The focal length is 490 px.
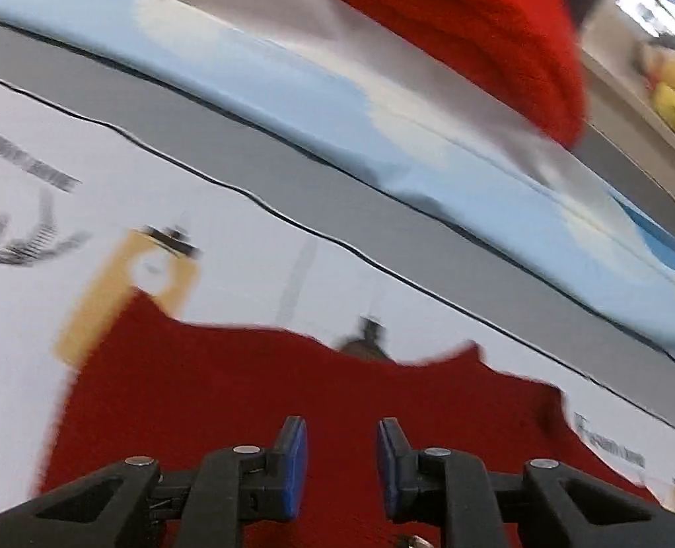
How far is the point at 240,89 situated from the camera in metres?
0.474

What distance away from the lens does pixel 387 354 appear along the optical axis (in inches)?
14.98

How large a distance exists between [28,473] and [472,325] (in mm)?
380

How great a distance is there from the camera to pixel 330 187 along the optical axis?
0.469 meters

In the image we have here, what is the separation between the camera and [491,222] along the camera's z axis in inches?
21.20

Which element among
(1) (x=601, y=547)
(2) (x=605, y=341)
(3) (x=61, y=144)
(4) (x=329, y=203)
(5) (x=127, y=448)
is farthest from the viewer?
(2) (x=605, y=341)

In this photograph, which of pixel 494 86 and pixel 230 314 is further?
pixel 494 86

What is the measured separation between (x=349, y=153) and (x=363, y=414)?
27.3cm

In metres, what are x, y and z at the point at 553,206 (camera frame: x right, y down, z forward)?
(0.294, -0.096, 0.626)

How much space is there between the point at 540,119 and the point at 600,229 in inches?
7.74

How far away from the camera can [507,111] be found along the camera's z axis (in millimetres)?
600

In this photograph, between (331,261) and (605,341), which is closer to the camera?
(331,261)

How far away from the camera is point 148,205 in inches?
14.13

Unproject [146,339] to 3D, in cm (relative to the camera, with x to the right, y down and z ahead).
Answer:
(-12.2, 4.0, 29.6)

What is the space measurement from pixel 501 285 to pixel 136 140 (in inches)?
15.20

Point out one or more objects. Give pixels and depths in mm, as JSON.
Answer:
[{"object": "light blue folded cloth", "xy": [360, 106], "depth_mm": 548}]

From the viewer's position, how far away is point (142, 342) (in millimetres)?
294

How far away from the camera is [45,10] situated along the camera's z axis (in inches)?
16.41
